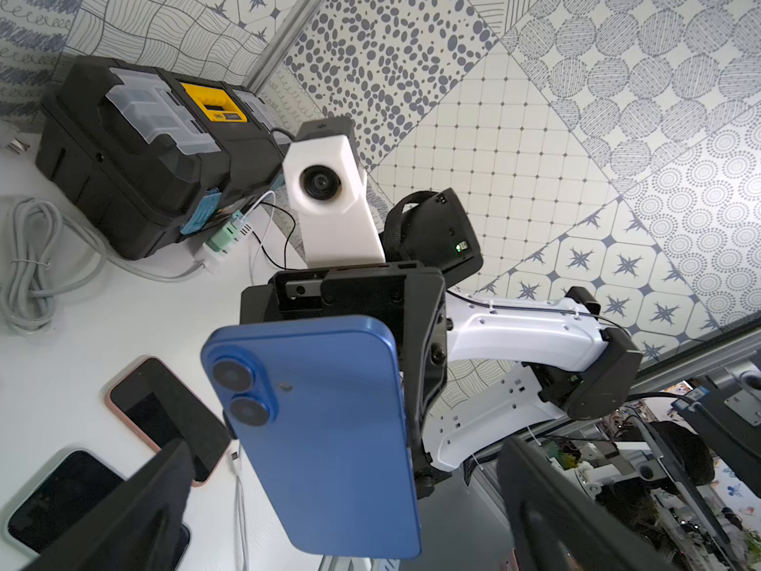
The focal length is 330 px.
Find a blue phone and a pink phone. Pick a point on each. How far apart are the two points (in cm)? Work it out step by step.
Blue phone: pixel (304, 378), depth ~ 11.8 cm
Pink phone: pixel (132, 401), depth ~ 37.6 cm
Offset in the image plane ~ 25.2 cm
Depth offset = 37.6 - 11.8 = 25.8 cm
Straight-line distance = sqrt(offset in the image plane**2 + depth offset**2) = sqrt(25.2**2 + 25.8**2) = 36.1 cm
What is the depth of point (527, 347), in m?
0.34
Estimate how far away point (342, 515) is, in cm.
15.5
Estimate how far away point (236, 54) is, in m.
0.72
